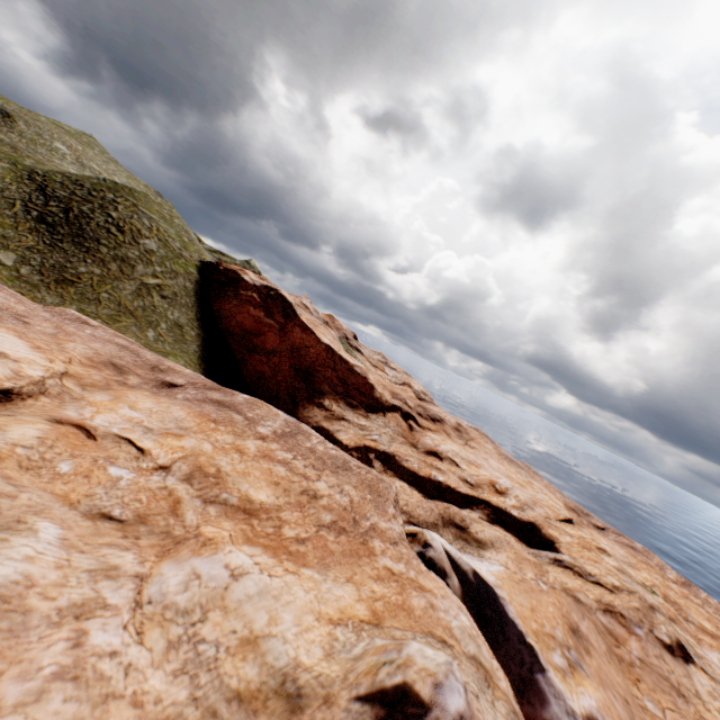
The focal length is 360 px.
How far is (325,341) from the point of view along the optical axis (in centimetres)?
3612

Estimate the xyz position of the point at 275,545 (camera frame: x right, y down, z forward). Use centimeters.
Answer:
(-322, 702, 1366)

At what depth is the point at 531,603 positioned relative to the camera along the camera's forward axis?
16.4m

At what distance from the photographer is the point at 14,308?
19172 mm

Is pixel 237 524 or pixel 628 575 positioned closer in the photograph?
pixel 237 524

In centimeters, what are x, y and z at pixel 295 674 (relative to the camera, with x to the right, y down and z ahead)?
(-164, 797, 912)

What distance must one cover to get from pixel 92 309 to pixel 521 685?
105ft

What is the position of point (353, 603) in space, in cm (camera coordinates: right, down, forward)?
(-21, 839, 1241)

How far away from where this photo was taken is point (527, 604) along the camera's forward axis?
1617cm

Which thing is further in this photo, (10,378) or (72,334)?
(72,334)

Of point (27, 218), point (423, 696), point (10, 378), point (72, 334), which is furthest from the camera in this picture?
point (27, 218)

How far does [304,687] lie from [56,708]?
199 inches

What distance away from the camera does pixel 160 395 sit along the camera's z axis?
64.2ft

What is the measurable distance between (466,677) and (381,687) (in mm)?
2713

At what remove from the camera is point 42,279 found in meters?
24.7

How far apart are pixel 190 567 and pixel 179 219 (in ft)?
130

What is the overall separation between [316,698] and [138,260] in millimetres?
33536

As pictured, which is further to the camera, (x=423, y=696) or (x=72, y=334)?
(x=72, y=334)

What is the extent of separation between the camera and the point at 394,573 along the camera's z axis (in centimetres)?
1437

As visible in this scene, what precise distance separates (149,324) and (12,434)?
57.6 feet

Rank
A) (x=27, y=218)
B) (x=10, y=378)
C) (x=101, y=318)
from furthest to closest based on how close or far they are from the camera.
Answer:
(x=27, y=218), (x=101, y=318), (x=10, y=378)

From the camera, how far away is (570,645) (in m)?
15.7

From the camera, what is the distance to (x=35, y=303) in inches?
873
